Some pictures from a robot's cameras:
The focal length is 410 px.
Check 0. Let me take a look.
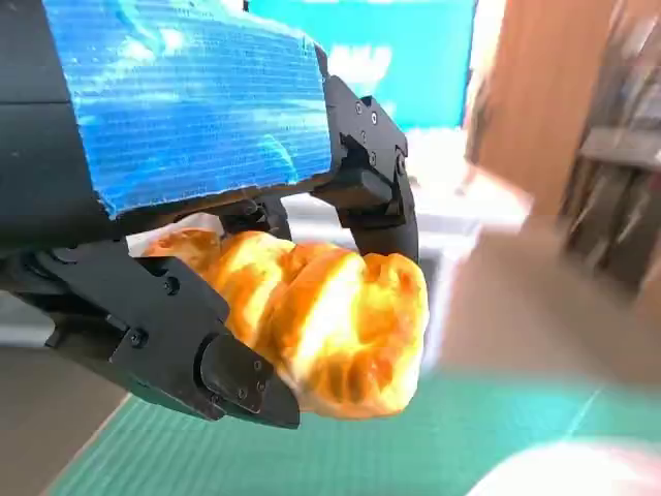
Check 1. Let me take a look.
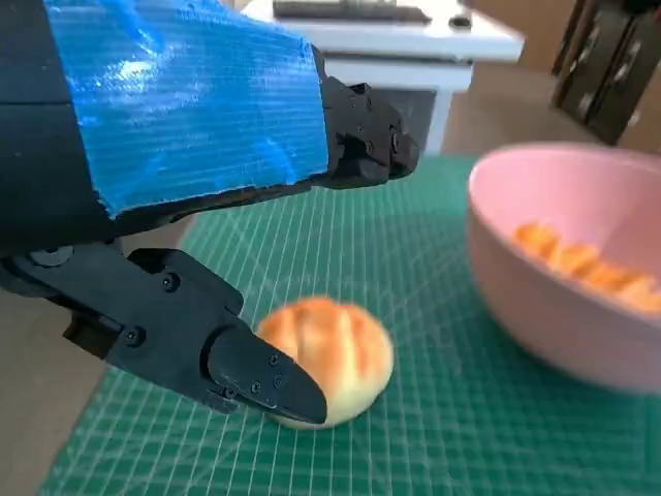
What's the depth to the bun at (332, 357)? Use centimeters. around 20.4 cm
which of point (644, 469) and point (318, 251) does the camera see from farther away point (318, 251)
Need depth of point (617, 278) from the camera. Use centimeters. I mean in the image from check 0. around 221.0 cm
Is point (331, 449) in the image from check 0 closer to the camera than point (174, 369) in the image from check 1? no
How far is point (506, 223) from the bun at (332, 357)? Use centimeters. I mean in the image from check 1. around 19.0 cm
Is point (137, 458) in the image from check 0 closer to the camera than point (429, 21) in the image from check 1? yes
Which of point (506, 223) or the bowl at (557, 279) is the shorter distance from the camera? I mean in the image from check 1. the bowl at (557, 279)
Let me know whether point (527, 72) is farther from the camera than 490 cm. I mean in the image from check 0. no
